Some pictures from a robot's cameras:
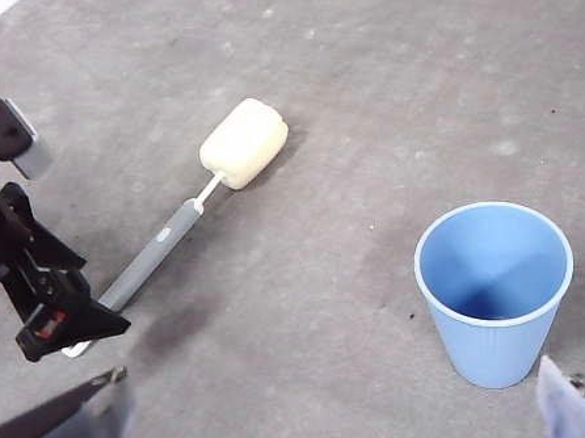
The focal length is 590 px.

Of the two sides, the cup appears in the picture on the right.
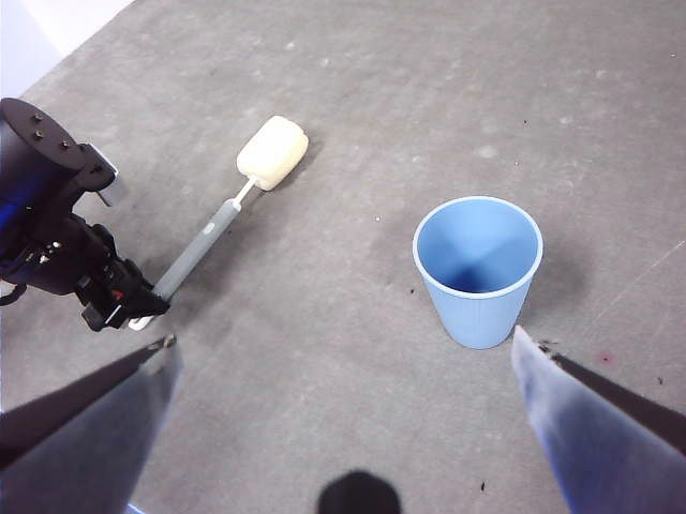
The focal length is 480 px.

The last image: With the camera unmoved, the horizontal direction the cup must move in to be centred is left.
